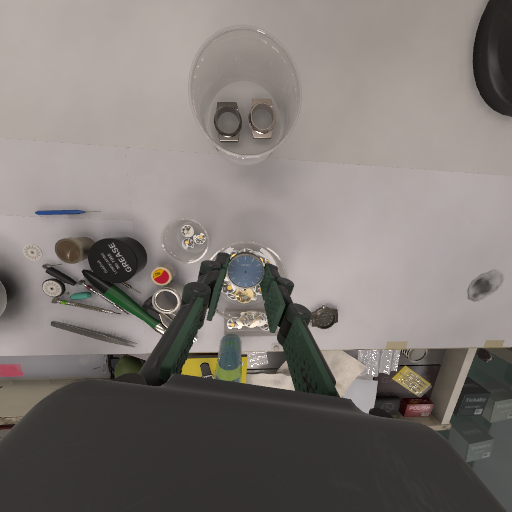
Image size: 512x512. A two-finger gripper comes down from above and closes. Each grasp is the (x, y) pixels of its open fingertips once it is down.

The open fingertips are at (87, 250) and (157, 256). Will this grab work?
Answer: No

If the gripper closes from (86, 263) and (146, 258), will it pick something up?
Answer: No

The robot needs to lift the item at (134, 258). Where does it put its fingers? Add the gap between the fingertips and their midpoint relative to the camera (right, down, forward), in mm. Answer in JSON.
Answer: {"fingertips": [[108, 230], [138, 283]], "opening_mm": 80, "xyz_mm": [-182, 2, 252]}

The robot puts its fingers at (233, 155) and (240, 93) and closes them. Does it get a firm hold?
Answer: Yes

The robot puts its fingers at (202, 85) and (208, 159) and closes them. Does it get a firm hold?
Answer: No

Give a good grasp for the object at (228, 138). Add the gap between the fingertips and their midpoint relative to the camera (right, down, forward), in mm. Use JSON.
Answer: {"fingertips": [[218, 153], [237, 93]], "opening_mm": 71, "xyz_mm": [-35, -164, 228]}

